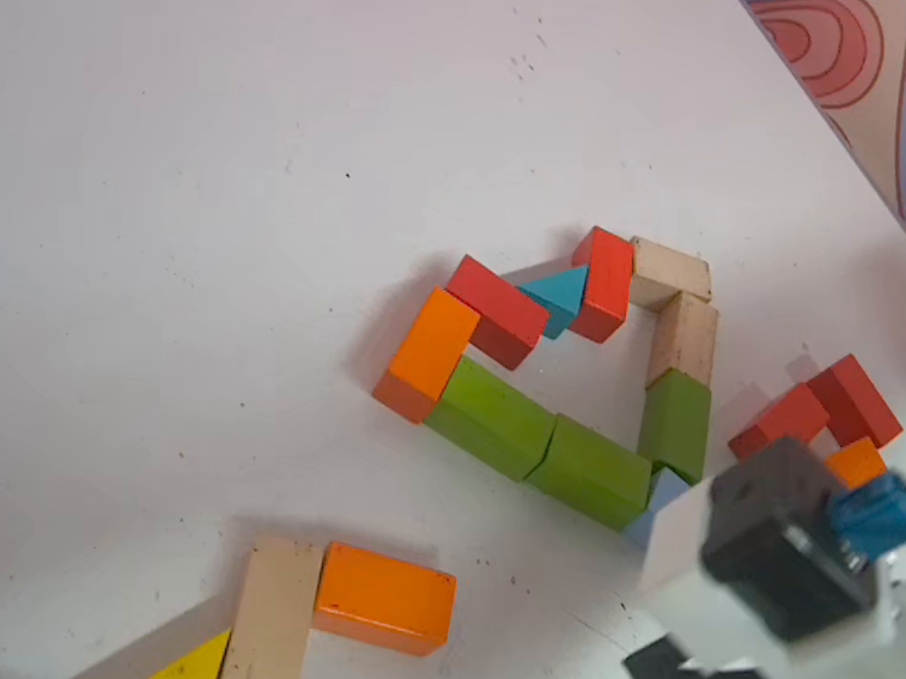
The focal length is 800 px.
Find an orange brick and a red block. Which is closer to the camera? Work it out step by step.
Orange brick: pixel (413, 383), depth ≈ 40.2 cm
Red block: pixel (509, 333), depth ≈ 44.3 cm
Compare the depths: 40.2 < 44.3
Answer: orange brick
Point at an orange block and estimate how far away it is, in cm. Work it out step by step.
Location: (381, 602)
Edges: (320, 583), (450, 618)
Size in the image = √((450 - 320)² + (618 - 583)²) = 135 px
True size ≈ 5.9 cm
Depth = focal length · true size / size in the image = 800 · 5.9 / 135 = 35.0 cm
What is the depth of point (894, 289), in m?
0.67
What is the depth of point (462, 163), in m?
0.53
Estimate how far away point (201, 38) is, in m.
0.48
